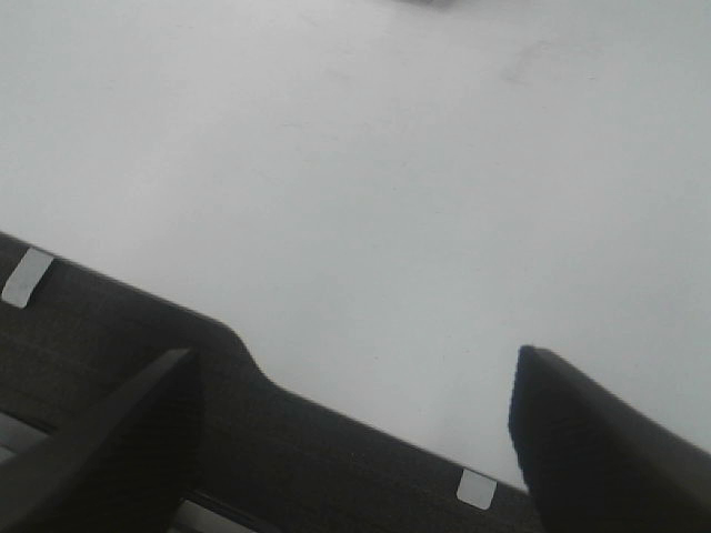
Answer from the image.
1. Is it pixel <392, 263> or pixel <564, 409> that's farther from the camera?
Pixel <392, 263>.
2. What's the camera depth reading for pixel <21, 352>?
Roughly 0.395 metres.
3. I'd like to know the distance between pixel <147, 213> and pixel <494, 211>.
Roughly 0.260 metres.
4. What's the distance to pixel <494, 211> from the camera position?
Roughly 0.416 metres.
